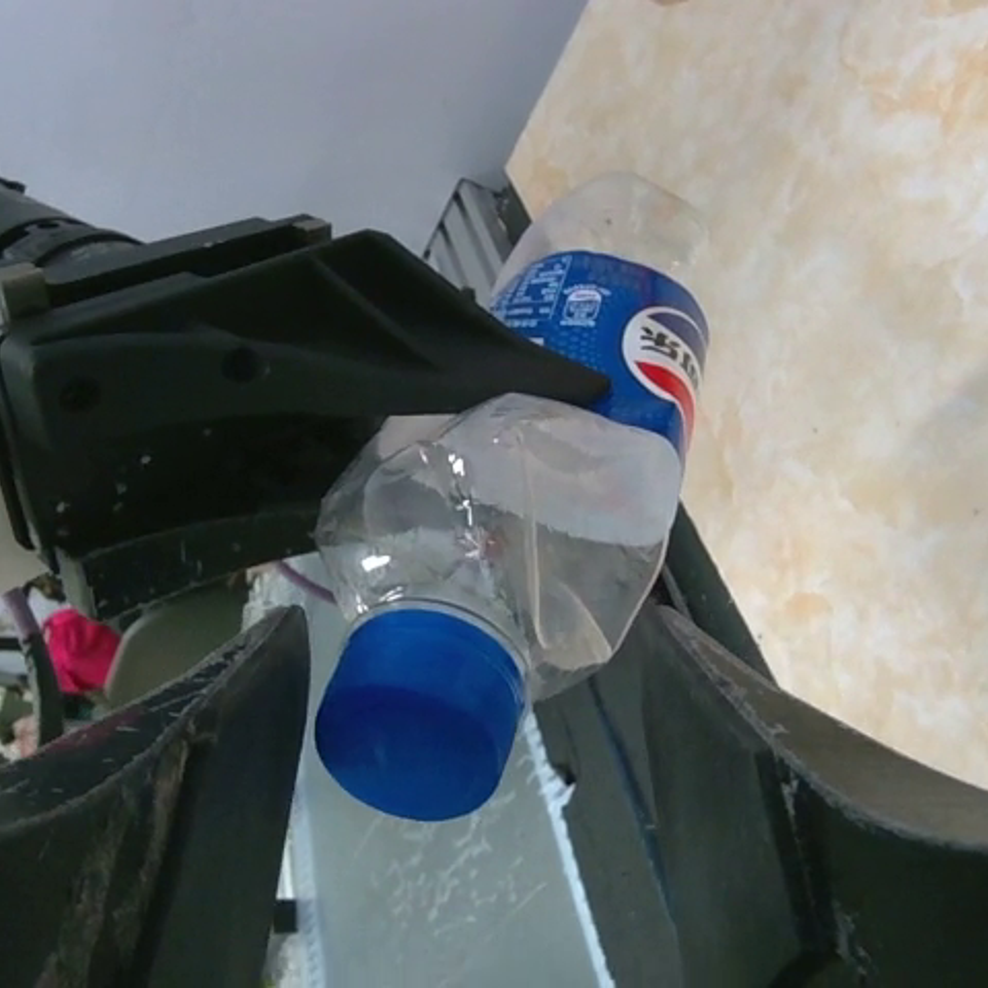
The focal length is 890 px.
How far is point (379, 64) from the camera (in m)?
0.675
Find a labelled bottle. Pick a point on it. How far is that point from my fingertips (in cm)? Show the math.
Where the fingertips would meet: pixel (474, 623), depth ≈ 14.9 cm
Labelled bottle: pixel (501, 505), depth ≈ 15.8 cm
Forward = object depth - fingertip depth = 15.8 - 14.9 = 0.9 cm
Right of the fingertips ≈ 0.4 cm
Down from the fingertips ≈ -2.0 cm
Distance = √(forward² + right² + down²) = √(0.9² + 0.4² + (-2.0)²) = 2.2 cm
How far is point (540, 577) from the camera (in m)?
0.157
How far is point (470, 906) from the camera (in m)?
0.530
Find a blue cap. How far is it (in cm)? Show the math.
Position in the image: (422, 698)
Edges: (387, 811), (453, 615)
Size in the image = √((453 - 387)² + (811 - 615)²) = 207 px
Real size ≈ 3.0 cm
Depth = focal length × real size / size in the image = 890 × 3.0 / 207 = 12.9 cm
